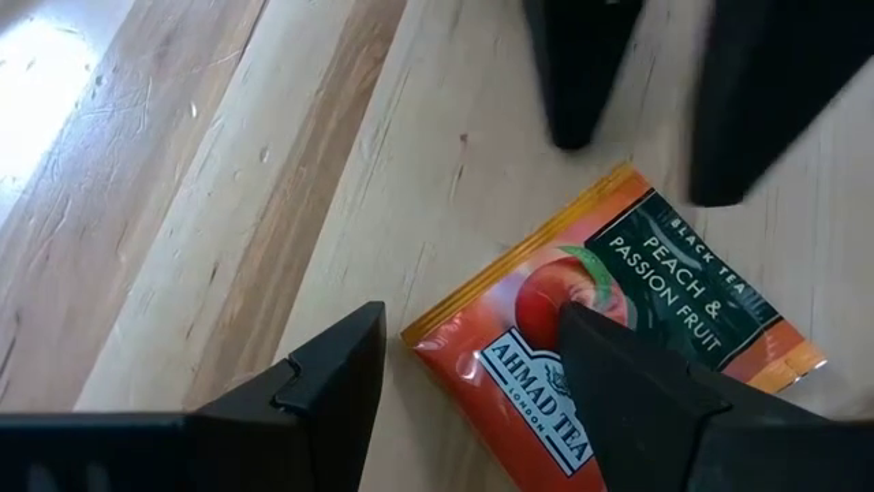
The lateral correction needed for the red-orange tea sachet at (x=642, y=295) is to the right.
